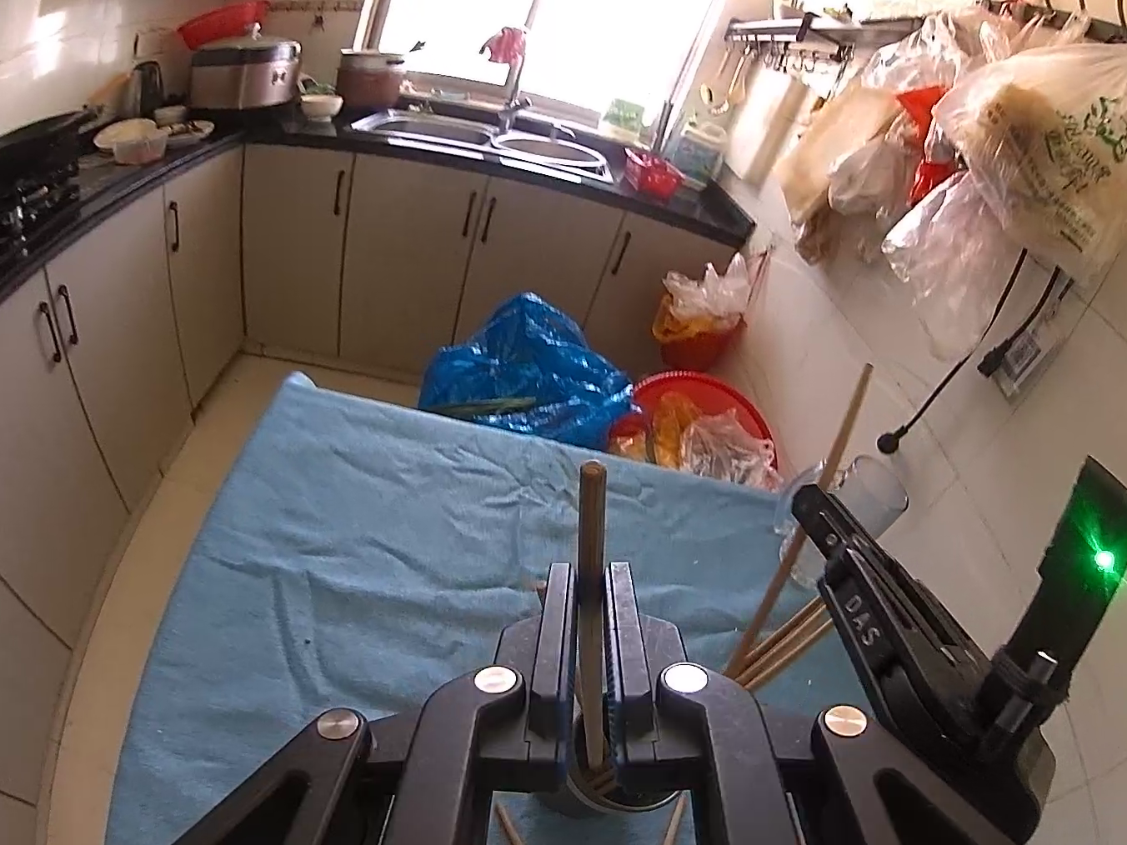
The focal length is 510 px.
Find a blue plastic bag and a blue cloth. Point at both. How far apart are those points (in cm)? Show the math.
Blue plastic bag: at (528, 374), depth ≈ 86.1 cm
Blue cloth: at (345, 541), depth ≈ 40.0 cm
Offset across the image ≈ 22.8 cm
Depth offset = 86.1 - 40.0 = 46.1 cm
Distance = √(offset across the image² + depth offset²) = √(22.8² + 46.1²) = 51.4 cm
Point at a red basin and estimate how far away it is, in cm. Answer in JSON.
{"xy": [703, 407], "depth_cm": 100.2}
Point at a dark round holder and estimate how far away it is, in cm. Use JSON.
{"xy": [637, 803], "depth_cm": 24.3}
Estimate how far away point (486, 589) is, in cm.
41.9
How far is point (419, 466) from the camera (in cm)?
48.7
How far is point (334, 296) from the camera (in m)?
1.35
